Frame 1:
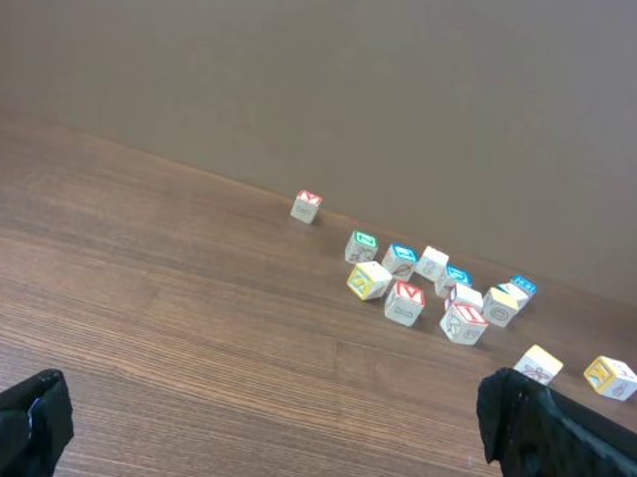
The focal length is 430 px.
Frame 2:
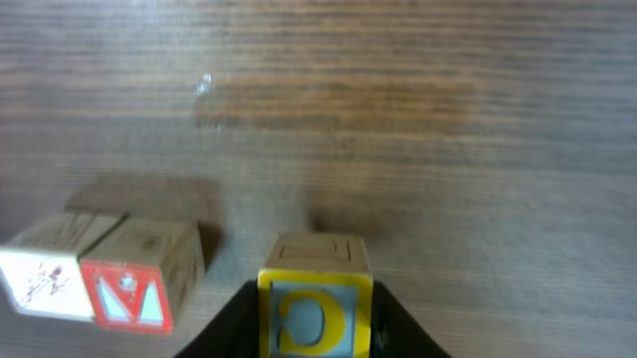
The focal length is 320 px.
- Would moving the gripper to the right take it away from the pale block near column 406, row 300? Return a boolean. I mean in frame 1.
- false
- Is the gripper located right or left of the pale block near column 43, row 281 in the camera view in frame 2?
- right
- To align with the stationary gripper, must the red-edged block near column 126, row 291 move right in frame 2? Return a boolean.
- true
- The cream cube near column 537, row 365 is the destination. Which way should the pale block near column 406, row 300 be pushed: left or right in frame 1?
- right
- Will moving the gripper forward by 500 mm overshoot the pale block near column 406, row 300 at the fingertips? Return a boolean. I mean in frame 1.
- true
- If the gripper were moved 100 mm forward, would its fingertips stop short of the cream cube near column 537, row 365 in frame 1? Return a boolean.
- true
